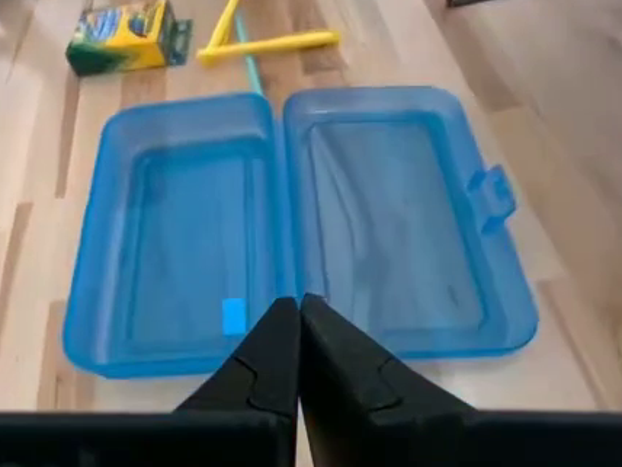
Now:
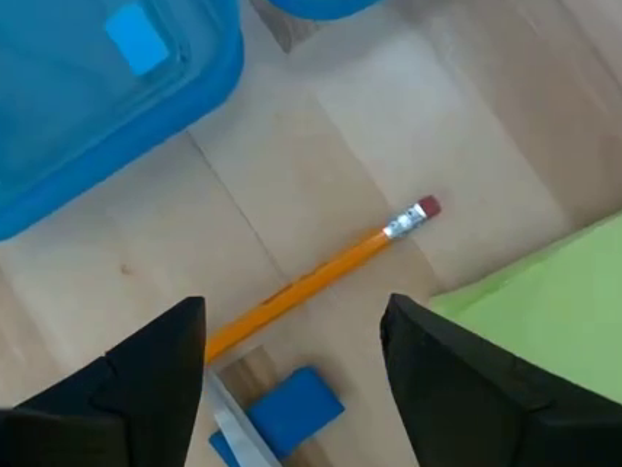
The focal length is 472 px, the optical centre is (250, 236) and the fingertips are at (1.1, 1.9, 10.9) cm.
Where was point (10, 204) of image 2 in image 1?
[125, 363]
